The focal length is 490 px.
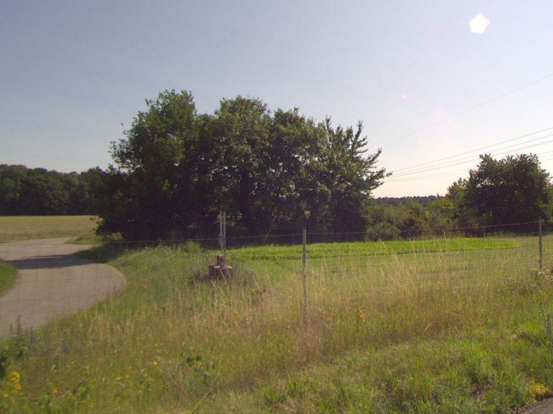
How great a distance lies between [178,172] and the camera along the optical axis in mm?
27150

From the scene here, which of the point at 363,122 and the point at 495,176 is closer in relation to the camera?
the point at 363,122

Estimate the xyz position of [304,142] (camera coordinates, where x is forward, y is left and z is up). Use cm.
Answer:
(2964, -171, 378)

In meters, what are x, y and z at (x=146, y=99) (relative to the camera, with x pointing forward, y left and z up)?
(30.43, 7.67, 6.20)

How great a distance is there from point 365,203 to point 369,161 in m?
3.09

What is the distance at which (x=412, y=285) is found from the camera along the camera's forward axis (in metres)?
15.6

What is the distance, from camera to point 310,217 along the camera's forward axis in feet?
110

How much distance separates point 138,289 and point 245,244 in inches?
515

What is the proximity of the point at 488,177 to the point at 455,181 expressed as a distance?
18.8 metres

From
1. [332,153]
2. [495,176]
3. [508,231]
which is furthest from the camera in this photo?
[495,176]

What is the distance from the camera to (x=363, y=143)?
36372 mm

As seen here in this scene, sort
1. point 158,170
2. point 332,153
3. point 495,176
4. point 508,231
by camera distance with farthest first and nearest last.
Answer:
point 495,176
point 508,231
point 332,153
point 158,170

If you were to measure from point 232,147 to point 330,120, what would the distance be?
10754 mm

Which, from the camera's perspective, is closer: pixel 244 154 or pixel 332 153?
pixel 244 154

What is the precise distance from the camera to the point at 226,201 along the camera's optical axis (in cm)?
3296

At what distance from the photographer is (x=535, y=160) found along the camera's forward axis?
42041mm

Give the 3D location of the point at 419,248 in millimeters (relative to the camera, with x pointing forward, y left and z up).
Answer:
(26427, -7893, -2189)

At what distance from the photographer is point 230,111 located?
3246 centimetres

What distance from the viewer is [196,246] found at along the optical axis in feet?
80.8

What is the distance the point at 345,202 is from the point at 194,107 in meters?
12.7

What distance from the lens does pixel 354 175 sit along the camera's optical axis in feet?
115

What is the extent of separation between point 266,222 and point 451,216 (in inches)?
722
